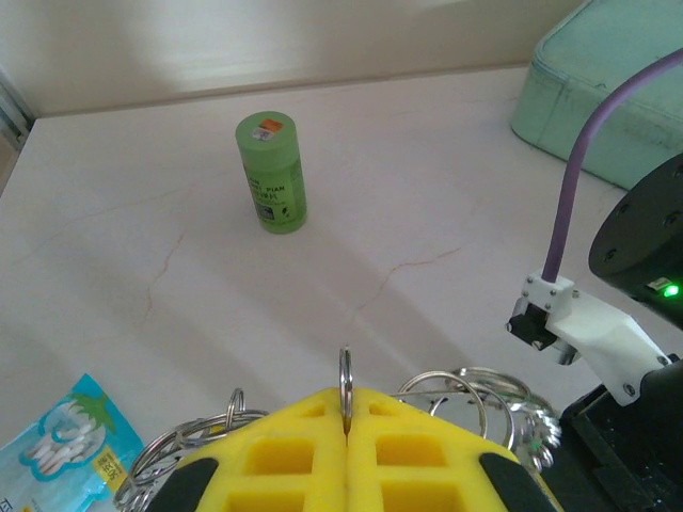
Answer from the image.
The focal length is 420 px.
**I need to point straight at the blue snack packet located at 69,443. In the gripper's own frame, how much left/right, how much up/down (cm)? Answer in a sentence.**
The gripper should go 19.0 centimeters to the left and 16.9 centimeters down.

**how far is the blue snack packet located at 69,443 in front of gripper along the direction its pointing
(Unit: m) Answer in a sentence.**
The approach depth from the fingertips to the blue snack packet located at 69,443 is about 0.131 meters.

